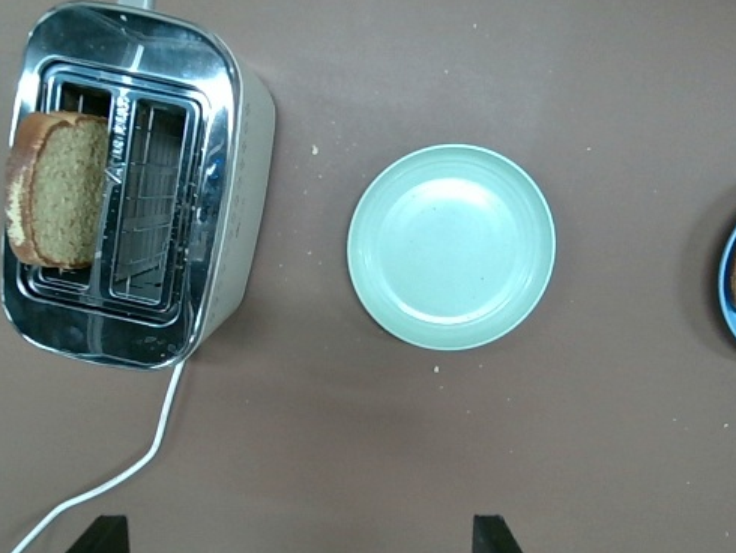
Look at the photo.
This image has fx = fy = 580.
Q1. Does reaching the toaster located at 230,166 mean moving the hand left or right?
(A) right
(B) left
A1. (B) left

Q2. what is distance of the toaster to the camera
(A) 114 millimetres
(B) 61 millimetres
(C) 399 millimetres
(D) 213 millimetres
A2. (C) 399 millimetres

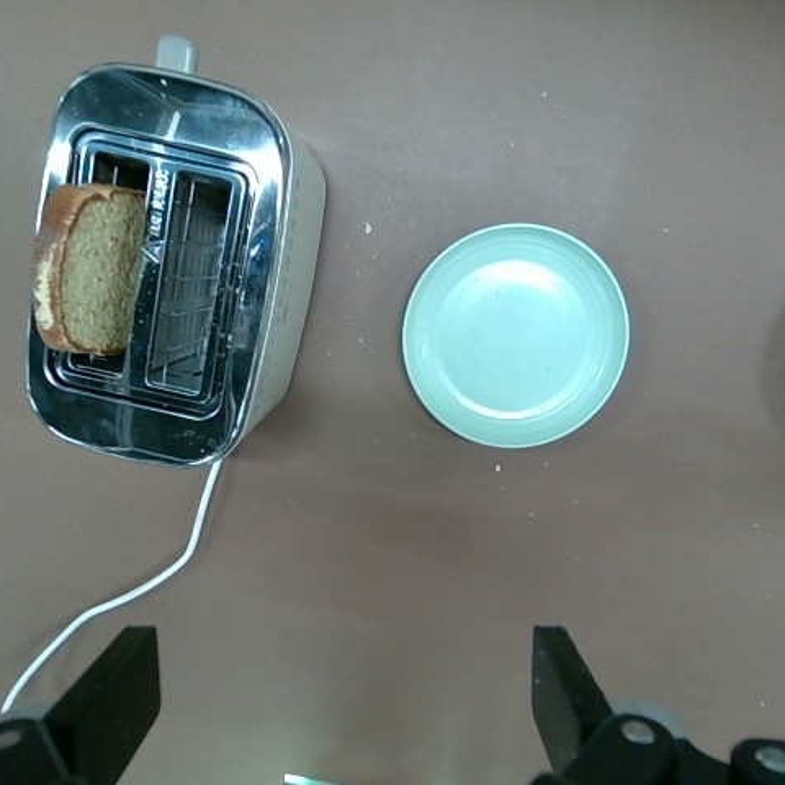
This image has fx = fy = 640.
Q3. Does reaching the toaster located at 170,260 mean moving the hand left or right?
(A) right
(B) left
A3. (B) left

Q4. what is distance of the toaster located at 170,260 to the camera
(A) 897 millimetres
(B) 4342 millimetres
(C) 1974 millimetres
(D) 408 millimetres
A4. (D) 408 millimetres

